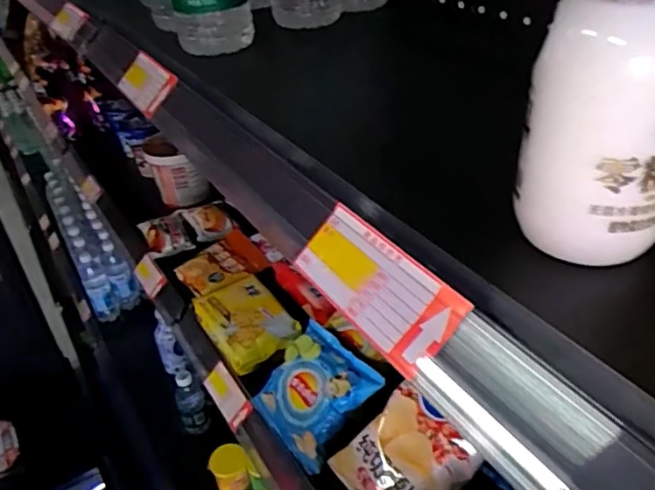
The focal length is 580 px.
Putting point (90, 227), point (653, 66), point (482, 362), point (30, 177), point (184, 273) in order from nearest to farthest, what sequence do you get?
point (653, 66), point (482, 362), point (184, 273), point (90, 227), point (30, 177)

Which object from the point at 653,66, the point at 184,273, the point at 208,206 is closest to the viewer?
the point at 653,66

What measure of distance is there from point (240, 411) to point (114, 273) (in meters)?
1.03

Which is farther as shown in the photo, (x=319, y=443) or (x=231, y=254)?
(x=231, y=254)

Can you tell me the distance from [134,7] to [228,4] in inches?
10.24

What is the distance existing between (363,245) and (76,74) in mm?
1195

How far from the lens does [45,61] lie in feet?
3.98

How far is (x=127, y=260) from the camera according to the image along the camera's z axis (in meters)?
1.58

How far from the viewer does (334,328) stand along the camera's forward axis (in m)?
0.70

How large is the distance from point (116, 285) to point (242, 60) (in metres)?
1.25

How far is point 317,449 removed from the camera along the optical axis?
1.953 feet

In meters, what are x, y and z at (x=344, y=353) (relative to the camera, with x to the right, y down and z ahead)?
(0.019, 0.119, 0.633)

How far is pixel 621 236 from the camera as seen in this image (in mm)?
216

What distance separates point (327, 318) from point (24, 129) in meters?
2.08

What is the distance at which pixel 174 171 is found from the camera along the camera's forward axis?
977mm

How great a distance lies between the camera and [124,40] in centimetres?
54.7

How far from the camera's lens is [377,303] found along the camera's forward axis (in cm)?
24.7

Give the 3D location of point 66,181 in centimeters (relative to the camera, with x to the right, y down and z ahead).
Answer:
(-86.3, -21.0, 191.5)

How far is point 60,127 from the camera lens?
1284mm

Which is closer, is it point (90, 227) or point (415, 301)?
point (415, 301)

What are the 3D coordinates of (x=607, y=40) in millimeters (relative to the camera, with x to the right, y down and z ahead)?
(93, -68, 192)

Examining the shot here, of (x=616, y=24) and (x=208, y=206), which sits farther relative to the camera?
(x=208, y=206)

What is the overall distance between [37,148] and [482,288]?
2442 mm
